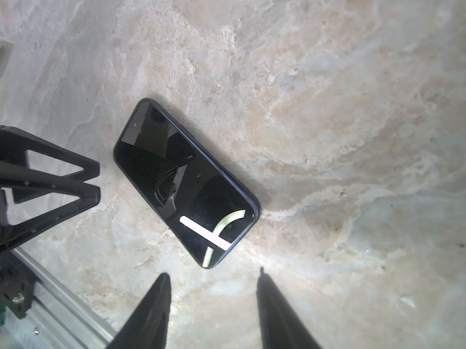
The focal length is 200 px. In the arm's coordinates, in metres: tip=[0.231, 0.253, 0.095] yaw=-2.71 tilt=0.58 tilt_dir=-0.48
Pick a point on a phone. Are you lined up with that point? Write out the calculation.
Phone: at (203, 204)
Spot straight below the gripper: (246, 233)
Error right in the picture ≈ -0.039 m
Error up in the picture ≈ 0.021 m
Picture right, in the arm's axes = (cos(yaw), sin(yaw)) = (cos(-2.71), sin(-2.71)) = (-0.908, -0.418)
Picture up, in the arm's axes = (-sin(yaw), cos(yaw)) = (0.418, -0.908)
Move = error right × picture right + error up × picture up = -0.039 × (-0.908, -0.418) + 0.021 × (0.418, -0.908) = (0.044, -0.003) m
New position = tip + move = (0.231, 0.253) + (0.044, -0.003) = (0.275, 0.250) m
Distance to move = √(0.044² + (-0.003)²) = 0.044 m
Lined up (within 0.02 m)? 0.044 ≥ 0.02, so no
